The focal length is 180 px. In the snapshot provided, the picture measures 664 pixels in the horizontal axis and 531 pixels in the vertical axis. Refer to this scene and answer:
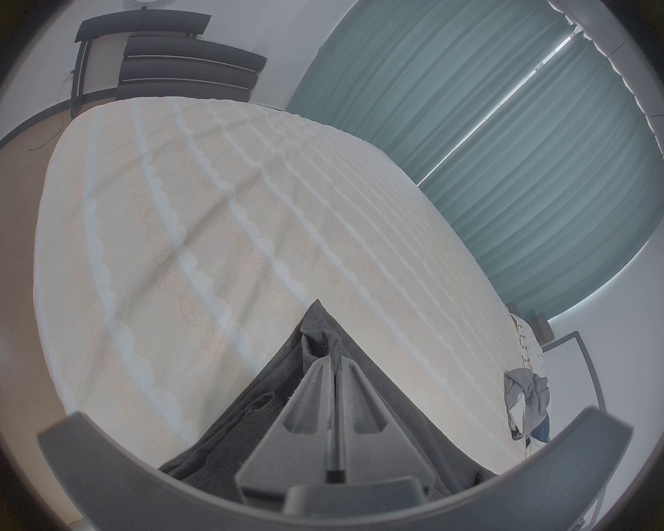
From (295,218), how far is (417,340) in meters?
0.253

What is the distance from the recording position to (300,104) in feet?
5.193

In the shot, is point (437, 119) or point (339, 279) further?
point (437, 119)

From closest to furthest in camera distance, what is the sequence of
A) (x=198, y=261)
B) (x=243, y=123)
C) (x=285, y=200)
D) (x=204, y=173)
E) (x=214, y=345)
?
(x=214, y=345) < (x=198, y=261) < (x=204, y=173) < (x=285, y=200) < (x=243, y=123)

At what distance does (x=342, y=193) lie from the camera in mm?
369

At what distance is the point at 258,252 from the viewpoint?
0.186 m

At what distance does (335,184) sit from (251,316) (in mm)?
321

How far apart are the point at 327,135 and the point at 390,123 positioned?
1097 millimetres

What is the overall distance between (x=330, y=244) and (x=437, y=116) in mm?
1557

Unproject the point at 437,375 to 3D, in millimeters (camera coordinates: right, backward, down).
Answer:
(162, -235, 170)

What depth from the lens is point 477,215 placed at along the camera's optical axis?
3.801ft

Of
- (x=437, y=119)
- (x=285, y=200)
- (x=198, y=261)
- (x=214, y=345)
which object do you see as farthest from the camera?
(x=437, y=119)

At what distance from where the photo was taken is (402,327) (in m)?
0.249

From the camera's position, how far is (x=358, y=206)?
376 millimetres

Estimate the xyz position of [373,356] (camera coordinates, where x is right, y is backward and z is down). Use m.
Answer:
(0.047, -0.196, 0.105)

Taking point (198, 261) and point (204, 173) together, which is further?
point (204, 173)

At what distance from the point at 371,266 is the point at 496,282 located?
164.2 centimetres

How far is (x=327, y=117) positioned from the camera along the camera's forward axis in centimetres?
150.9

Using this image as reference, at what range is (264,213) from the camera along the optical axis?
21.8cm

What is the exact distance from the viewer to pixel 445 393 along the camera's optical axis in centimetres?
22.3

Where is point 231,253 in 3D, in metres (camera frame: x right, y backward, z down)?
(-0.099, -0.169, -0.012)

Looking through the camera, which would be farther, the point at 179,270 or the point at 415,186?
the point at 415,186

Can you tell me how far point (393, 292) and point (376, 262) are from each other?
0.057 meters
